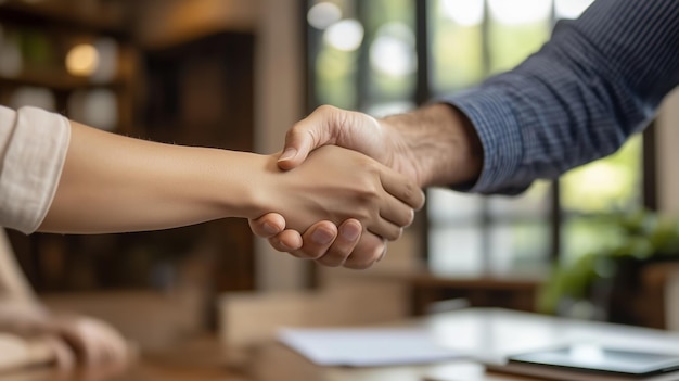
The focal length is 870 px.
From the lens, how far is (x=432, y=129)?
133 centimetres

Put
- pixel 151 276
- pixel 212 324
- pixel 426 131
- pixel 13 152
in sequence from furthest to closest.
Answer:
pixel 151 276, pixel 212 324, pixel 426 131, pixel 13 152

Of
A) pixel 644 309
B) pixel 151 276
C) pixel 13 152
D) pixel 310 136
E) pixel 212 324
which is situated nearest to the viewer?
pixel 13 152

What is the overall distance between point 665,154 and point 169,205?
2.91 m

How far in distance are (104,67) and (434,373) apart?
5.02 m

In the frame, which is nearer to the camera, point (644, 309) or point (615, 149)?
point (615, 149)

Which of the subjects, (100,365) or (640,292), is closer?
(100,365)

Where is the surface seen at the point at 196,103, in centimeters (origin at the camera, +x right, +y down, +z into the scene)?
(-103, -63, 629)

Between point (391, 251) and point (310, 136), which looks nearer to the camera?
point (310, 136)

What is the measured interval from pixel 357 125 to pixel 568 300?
1969 millimetres

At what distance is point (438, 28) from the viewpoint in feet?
15.7

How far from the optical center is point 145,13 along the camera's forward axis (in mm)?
6082

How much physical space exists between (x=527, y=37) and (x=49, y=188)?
3.66 m

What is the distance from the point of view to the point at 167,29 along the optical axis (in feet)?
20.7

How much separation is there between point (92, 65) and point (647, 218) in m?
3.78

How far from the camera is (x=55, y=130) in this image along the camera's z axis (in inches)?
35.1

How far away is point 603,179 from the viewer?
386cm

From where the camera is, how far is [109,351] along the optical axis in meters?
1.41

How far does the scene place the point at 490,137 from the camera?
1290 mm

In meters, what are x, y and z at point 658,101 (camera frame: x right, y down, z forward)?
(0.50, -0.14, 1.36)

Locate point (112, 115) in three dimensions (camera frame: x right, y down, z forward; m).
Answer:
(-1.53, -0.50, 5.87)

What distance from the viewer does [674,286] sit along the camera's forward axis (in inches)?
116

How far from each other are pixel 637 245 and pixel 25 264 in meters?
3.71
